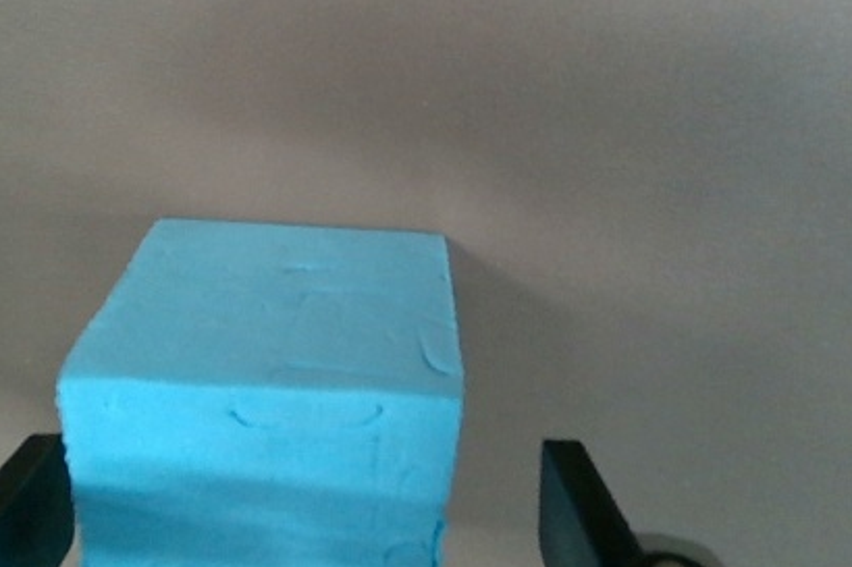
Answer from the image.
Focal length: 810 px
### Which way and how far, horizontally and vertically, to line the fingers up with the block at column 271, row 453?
That's 0.4 centimetres left and 2.1 centimetres up.

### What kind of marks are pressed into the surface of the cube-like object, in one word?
Dents

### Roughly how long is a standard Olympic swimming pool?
50 metres

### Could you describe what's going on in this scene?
A bright blue block with a lightly dented surface sits on a plain greyish surface. Dark gripper fingers poke in from the bottom on either side of it, and soft shadows fall across the background.

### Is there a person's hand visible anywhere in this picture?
No, there is no person's hand in the picture.

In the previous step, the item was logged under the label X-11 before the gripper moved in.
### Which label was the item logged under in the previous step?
Label X-11

